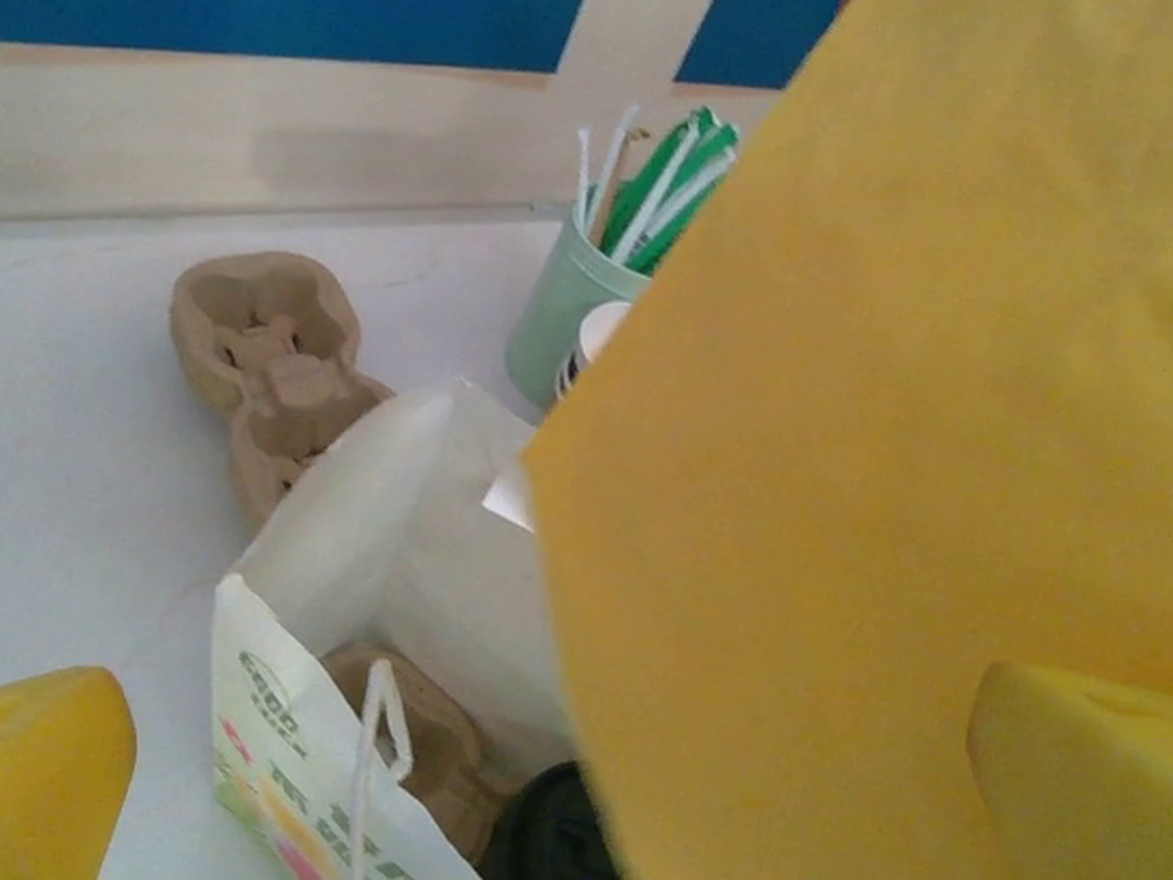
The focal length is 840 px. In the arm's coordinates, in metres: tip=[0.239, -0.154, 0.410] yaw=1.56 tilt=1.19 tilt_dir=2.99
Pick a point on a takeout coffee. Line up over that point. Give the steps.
Takeout coffee: pixel (539, 857)
Where the gripper would land: below the image
Offset right in the image ≈ 0.087 m
Offset up in the image ≈ 0.045 m
Image right, in the arm's axes = (cos(yaw), sin(yaw)) = (cos(1.56), sin(1.56)) = (0.011, 1.000)
Image up, in the arm's axes = (-sin(yaw), cos(yaw)) = (-1.000, 0.011)
Move = offset right * image right + offset up * image up = 0.087 * (0.011, 1.000) + 0.045 * (-1.000, 0.011) = (-0.044, 0.087) m
Goal = tip + move = (0.239, -0.154) + (-0.044, 0.087) = (0.195, -0.067) m
Length of the move = sqrt((-0.044)^2 + 0.087^2) = 0.097 m
Lined up before moving (within 0.02 m)? 0.097 >= 0.02, so no
